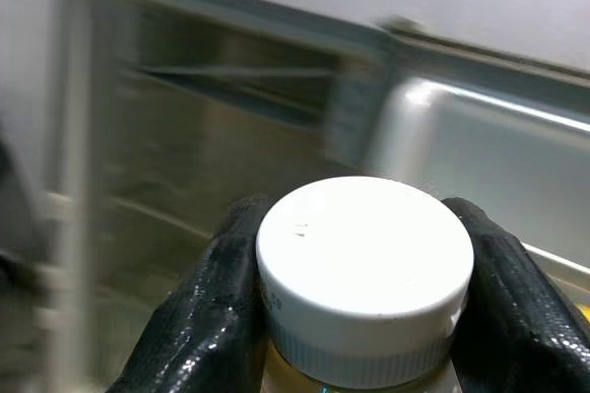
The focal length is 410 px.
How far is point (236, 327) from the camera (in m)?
0.058
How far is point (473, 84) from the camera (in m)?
0.335
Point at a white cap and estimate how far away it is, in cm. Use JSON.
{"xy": [367, 259], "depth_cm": 6.7}
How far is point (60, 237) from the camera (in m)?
0.631
